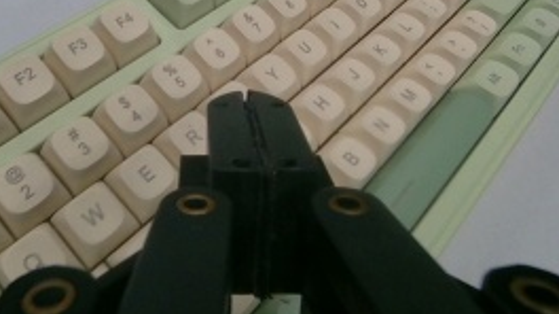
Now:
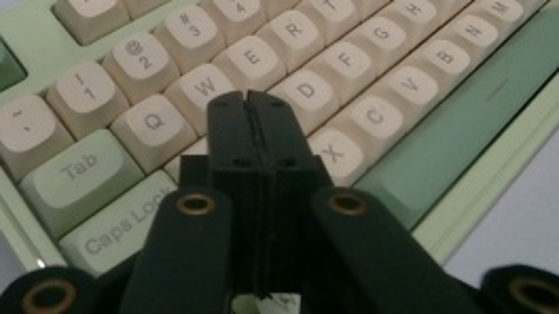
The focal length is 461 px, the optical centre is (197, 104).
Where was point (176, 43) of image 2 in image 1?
[63, 165]
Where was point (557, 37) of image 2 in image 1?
[464, 125]
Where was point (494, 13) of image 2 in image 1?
[402, 103]
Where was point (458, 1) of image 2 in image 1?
[367, 89]
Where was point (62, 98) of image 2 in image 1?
out of view
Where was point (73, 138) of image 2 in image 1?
out of view
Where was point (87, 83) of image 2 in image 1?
out of view
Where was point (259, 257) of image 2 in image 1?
on the gripper
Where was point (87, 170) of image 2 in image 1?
out of view
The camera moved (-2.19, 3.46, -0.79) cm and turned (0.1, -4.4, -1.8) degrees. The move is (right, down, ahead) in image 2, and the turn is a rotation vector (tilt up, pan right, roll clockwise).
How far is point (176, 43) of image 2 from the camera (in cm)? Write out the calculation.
In image 1: (63, 165)
Lens distortion: small
Corrected for the turn = (63, 165) rotated by (-0.1, 4.4, 1.8) degrees = (99, 161)
Disparity in y = 161 - 43 = 118 px
Pixels from centre = 161 - 104 = 57 px
Depth = (focal length × move down - pixels from centre × move ahead) / disparity = (461 × 3.46 - 57 × (-0.79)) / 118 = (1595.06 - (-45.03)) / 118 = 1640.09 / 118 = 13.9 cm
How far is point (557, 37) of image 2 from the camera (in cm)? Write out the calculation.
In image 1: (464, 125)
Lens distortion: small
Corrected for the turn = (464, 125) rotated by (-0.1, 4.4, 1.8) degrees = (513, 136)
Disparity in y = 136 - 37 = 99 px
Pixels from centre = 136 - 104 = 32 px
Depth = (focal length × move down - pixels from centre × move ahead) / disparity = (461 × 3.46 - 32 × (-0.79)) / 99 = (1595.06 - (-25.28)) / 99 = 1620.34 / 99 = 16.4 cm
